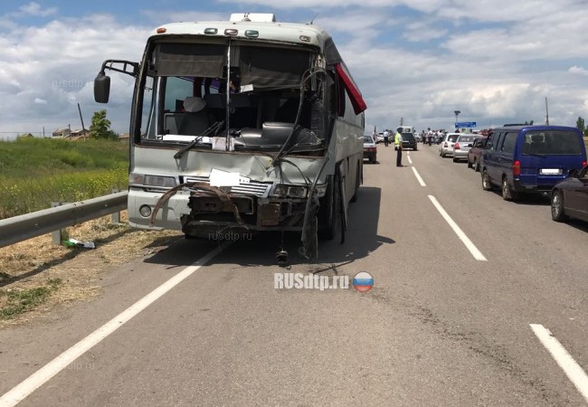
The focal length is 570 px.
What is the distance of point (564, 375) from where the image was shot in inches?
165

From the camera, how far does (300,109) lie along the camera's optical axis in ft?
24.5

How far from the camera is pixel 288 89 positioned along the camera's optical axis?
7695mm

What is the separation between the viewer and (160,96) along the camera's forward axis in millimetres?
8125

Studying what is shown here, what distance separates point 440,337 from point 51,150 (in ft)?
137

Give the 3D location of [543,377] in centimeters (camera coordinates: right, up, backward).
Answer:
(183, -128, -416)

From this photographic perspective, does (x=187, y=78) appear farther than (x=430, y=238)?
No

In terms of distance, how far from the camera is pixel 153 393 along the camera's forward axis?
12.6 ft

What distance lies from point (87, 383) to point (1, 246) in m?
3.56

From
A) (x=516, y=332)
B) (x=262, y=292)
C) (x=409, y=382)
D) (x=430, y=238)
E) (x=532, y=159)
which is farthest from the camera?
(x=532, y=159)

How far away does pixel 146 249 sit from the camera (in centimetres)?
883

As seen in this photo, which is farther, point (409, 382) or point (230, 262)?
point (230, 262)

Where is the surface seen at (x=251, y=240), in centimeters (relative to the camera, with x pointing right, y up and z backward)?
(-72, -62, -954)

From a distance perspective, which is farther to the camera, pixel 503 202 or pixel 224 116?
pixel 503 202

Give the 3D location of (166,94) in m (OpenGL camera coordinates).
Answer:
(-1.84, 1.57, -8.18)

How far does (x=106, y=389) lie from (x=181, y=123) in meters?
4.82

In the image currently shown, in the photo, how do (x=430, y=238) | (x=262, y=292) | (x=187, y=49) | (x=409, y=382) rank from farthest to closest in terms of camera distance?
(x=430, y=238), (x=187, y=49), (x=262, y=292), (x=409, y=382)

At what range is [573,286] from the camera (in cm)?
685

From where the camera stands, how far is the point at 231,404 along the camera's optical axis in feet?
12.1

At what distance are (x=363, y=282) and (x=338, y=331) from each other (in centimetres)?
182

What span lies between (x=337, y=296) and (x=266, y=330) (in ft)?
4.61

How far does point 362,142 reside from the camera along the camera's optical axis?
629 inches

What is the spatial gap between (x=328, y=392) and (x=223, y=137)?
4423 millimetres
